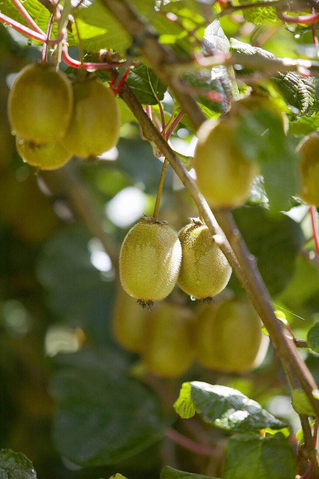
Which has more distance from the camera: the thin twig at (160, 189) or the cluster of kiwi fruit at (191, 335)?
I'd go with the cluster of kiwi fruit.
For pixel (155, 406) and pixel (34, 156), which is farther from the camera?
Looks like pixel (155, 406).
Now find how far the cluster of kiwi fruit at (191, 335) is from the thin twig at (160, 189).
Close to 26.8cm.
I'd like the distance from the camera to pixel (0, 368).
103.8cm.
